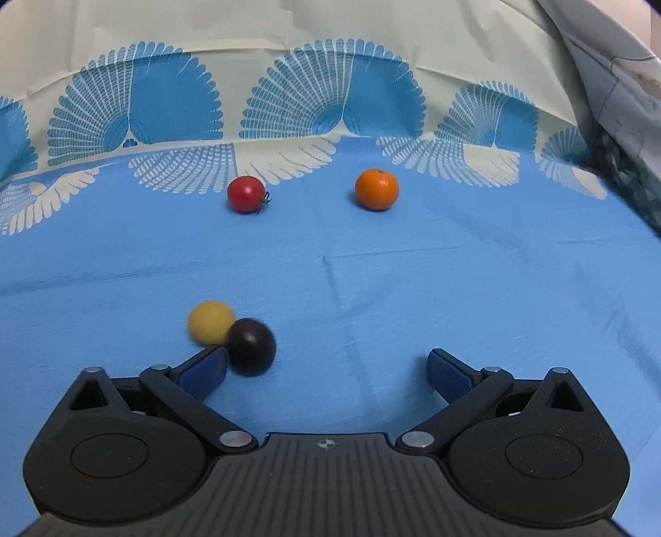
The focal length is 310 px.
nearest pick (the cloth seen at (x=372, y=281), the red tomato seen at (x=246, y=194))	the cloth
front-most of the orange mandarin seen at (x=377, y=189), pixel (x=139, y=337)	pixel (x=139, y=337)
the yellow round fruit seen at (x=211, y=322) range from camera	146 mm
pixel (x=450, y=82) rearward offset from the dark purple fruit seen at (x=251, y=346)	252 mm
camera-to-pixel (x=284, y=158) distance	335 mm
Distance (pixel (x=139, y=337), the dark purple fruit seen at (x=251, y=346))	72 mm
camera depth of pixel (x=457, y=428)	60 mm
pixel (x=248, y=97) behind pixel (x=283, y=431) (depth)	228 mm
